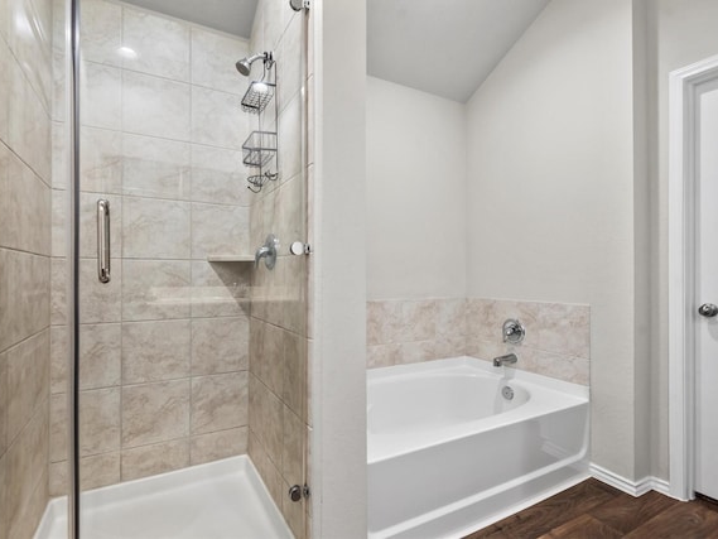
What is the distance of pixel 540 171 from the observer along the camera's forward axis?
7.61 ft

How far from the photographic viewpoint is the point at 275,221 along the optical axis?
1490 millimetres

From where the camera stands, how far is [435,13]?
226 cm

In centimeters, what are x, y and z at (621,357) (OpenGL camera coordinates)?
(127, -43, -189)

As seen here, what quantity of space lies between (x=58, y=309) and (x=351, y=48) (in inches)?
55.4

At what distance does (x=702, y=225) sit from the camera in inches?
70.9

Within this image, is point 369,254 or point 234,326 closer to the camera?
point 234,326

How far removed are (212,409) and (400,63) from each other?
2290 mm

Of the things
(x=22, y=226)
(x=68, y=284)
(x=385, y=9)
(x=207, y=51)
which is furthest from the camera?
(x=385, y=9)

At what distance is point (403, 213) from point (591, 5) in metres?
1.47

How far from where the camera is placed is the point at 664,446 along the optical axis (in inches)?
74.2

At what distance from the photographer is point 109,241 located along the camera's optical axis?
1.45 metres

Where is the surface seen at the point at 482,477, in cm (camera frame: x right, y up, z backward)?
(52, -88, -163)

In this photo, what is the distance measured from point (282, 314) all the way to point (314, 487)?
0.60 metres

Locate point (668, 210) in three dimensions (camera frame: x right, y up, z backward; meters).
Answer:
(1.45, 0.28, -1.85)

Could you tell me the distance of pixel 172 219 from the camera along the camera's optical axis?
1.60 meters

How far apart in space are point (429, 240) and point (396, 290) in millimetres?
448

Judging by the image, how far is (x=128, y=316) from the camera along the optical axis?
1.53 meters

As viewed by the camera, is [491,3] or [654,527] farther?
[491,3]

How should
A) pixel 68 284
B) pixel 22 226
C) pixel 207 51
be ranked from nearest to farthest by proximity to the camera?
pixel 22 226
pixel 68 284
pixel 207 51

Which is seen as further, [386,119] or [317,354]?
[386,119]

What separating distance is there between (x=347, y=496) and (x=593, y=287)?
5.32 ft

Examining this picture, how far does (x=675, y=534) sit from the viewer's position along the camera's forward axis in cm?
157
